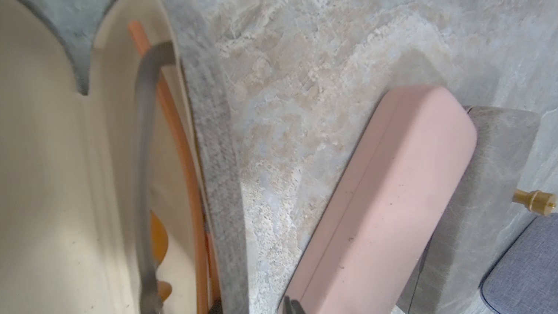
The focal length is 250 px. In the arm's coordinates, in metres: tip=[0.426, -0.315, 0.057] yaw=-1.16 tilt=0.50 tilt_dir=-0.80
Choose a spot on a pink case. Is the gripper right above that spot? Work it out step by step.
Pink case: at (413, 153)
Where the gripper would land: (224, 254)
Offset right in the picture ≈ 0.091 m
Offset up in the picture ≈ 0.046 m
Picture right, in the arm's axes = (cos(yaw), sin(yaw)) = (cos(-1.16), sin(-1.16)) = (0.399, -0.917)
Picture up, in the arm's axes = (-sin(yaw), cos(yaw)) = (0.917, 0.399)
Move = offset right × picture right + offset up × picture up = 0.091 × (0.399, -0.917) + 0.046 × (0.917, 0.399) = (0.078, -0.065) m
Goal = tip + move = (0.426, -0.315) + (0.078, -0.065) = (0.504, -0.380) m
Distance to move = √(0.078² + (-0.065)²) = 0.102 m
Lined up (within 0.02 m)? 0.102 ≥ 0.02, so no
